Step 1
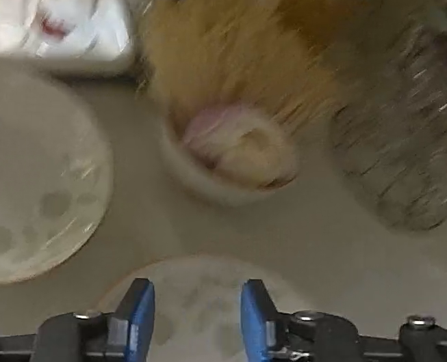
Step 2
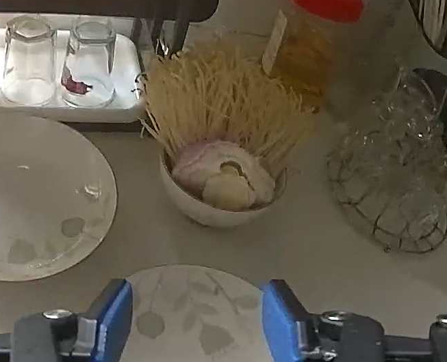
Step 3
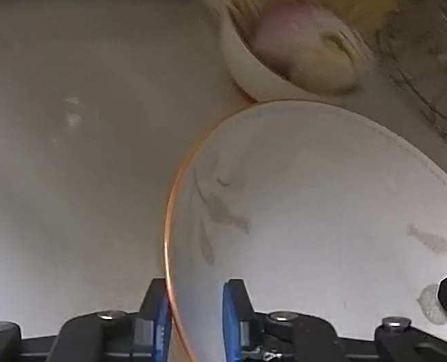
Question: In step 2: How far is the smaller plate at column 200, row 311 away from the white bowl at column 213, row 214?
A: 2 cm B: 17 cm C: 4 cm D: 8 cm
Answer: D

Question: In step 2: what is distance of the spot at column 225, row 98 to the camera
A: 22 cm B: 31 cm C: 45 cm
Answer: C

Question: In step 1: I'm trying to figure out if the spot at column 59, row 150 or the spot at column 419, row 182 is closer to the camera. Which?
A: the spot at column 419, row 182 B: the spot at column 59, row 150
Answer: B

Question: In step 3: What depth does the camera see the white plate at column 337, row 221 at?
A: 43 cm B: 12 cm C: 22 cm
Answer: C

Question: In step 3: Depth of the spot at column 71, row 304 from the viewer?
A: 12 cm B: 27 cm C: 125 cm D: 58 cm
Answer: B

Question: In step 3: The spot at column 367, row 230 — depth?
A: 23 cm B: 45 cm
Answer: A

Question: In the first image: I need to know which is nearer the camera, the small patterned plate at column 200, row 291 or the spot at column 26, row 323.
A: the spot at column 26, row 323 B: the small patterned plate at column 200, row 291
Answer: A

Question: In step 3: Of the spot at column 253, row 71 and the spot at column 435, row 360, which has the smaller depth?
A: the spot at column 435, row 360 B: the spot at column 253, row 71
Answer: A

